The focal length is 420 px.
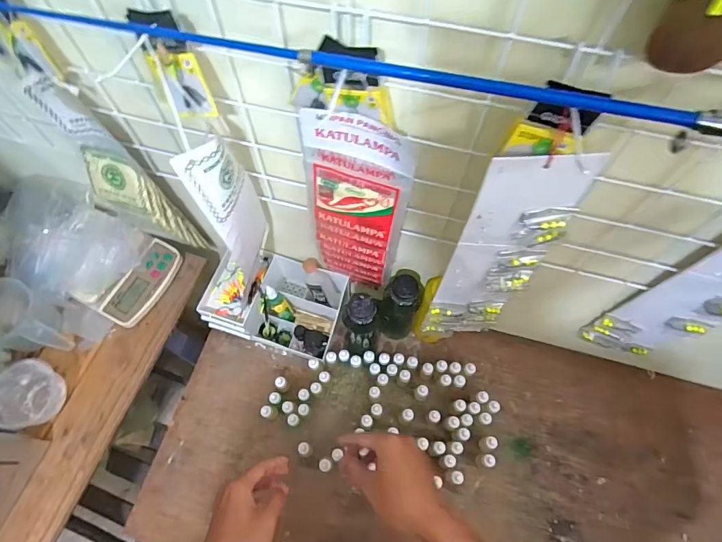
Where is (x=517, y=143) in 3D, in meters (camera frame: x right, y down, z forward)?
(0.127, -0.104, 0.349)

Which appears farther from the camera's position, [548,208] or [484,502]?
[484,502]

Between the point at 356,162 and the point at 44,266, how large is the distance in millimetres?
585

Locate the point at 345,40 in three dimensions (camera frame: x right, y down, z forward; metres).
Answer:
(-0.012, -0.185, 0.340)

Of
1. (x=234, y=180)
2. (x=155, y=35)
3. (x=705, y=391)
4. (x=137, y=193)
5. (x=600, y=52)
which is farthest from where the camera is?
(x=705, y=391)

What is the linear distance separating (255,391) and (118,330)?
10.01 inches

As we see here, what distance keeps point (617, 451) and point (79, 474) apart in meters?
0.86

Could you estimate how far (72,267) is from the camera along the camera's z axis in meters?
0.70

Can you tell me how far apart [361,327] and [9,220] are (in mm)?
641

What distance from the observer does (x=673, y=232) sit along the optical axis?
0.43 m

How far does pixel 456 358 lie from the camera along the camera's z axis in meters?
0.77

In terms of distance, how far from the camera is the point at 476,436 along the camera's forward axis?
717 millimetres

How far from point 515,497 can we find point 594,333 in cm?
28.8

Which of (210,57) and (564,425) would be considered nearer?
(210,57)

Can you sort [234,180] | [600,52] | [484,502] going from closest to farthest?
[600,52] → [234,180] → [484,502]

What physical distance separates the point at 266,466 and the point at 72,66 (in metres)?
0.51

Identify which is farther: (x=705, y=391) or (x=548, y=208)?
(x=705, y=391)

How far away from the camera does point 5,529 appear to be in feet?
1.96

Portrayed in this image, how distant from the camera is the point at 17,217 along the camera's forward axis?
71.0 centimetres

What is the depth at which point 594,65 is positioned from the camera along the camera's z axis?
0.989 feet

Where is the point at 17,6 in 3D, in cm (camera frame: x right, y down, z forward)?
(-31.3, -24.1, 37.8)

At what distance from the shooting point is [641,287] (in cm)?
53.1

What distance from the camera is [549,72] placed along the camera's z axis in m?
0.31
